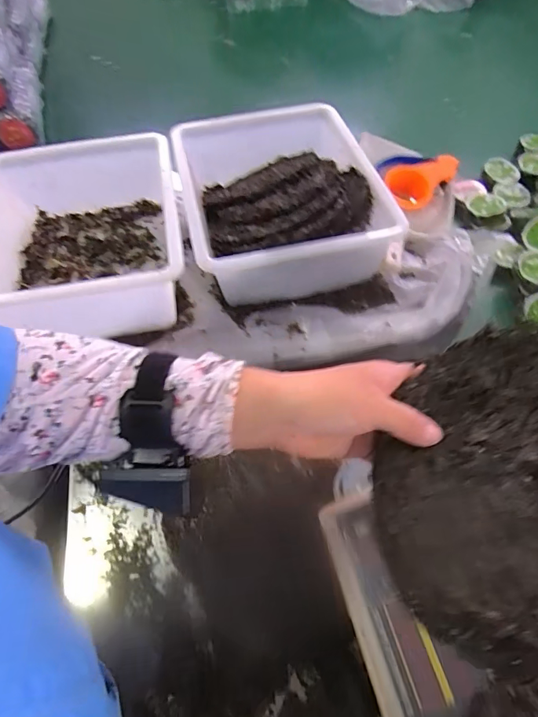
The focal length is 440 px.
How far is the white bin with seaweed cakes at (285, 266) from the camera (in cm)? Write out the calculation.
Edge pixels: (193, 253), (402, 210)
Physical span ~ 33.4 cm
Span in pixels = sqrt((402 - 193)**2 + (253 - 210)**2) = 213 px
Depth = focal length * physical span / span in pixels = 440 * 33.4 / 213 = 69.0 cm
